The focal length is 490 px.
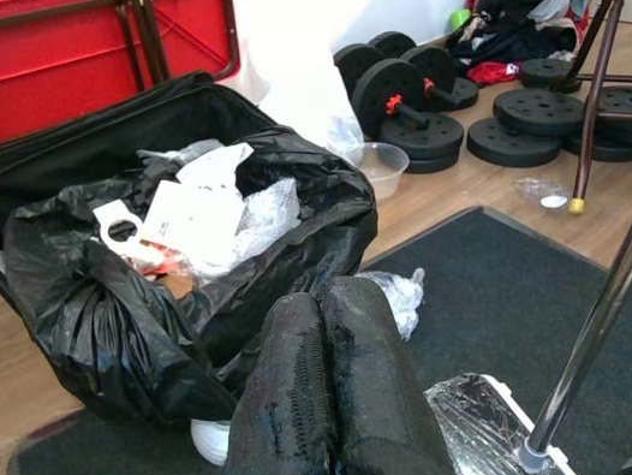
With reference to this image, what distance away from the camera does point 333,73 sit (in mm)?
1071

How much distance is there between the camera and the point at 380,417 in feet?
0.21

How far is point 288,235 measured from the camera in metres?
0.63

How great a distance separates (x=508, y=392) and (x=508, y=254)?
1.165 feet

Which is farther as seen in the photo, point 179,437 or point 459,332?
point 459,332

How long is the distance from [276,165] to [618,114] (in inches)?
28.36

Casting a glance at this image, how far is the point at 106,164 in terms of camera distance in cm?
74.8

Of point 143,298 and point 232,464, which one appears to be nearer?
point 232,464

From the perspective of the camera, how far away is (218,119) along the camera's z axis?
842 mm

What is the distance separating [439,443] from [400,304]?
65.8 cm

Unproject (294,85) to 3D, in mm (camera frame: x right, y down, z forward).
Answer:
(-47, -340, 1087)

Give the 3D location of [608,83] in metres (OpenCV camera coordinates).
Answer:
(0.698, -0.368, 1.183)

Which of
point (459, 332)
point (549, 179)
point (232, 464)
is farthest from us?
point (549, 179)

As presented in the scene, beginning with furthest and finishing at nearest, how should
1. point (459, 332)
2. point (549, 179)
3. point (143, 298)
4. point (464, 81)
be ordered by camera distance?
point (464, 81) → point (549, 179) → point (459, 332) → point (143, 298)

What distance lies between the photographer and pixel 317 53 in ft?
3.54

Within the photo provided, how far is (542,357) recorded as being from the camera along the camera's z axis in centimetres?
71.9

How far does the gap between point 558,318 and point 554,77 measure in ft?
2.82

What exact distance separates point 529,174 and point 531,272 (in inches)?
12.28

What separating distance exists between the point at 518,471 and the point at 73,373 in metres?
0.47

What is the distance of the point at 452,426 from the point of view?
1.791ft

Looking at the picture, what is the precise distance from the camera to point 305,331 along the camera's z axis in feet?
0.26

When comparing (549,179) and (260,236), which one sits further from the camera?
(549,179)

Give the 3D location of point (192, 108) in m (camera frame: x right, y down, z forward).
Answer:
(-0.210, -0.220, 0.821)
